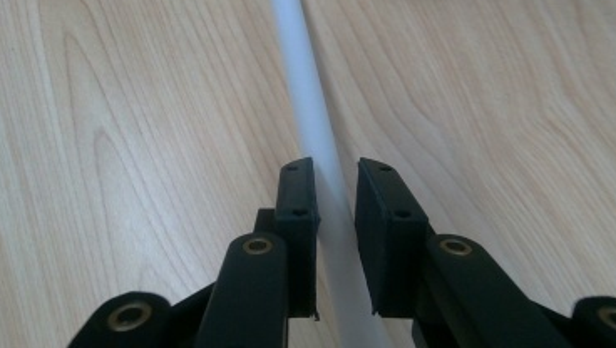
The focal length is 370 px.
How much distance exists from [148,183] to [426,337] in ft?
0.382

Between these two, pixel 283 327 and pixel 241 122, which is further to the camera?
pixel 241 122

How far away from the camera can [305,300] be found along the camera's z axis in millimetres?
80

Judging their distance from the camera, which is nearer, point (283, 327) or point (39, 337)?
point (283, 327)

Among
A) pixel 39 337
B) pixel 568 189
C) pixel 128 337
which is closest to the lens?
pixel 128 337

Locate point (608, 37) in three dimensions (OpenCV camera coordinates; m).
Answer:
(0.140, -0.063, 0.171)

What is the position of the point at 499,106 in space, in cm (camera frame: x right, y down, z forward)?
(8.3, -3.0, 16.0)

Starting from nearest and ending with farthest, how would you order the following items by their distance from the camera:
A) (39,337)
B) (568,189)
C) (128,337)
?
(128,337)
(39,337)
(568,189)

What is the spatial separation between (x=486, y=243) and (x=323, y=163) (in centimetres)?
7.7

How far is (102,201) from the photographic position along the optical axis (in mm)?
141

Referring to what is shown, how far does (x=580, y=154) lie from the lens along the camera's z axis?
157 millimetres

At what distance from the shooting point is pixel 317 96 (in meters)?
0.139

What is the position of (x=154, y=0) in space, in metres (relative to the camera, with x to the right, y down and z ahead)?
(-0.070, -0.079, 0.163)

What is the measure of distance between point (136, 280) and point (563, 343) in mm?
131

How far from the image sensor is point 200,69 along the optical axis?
0.513ft

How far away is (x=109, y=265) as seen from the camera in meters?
0.135

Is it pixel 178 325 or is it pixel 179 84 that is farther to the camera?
pixel 179 84

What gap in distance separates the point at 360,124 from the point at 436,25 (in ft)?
0.201

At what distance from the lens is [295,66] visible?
146mm

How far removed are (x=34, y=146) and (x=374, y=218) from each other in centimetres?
14.2

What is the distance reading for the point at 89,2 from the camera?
162mm

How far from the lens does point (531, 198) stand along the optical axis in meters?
0.151

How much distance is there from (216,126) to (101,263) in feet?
0.226
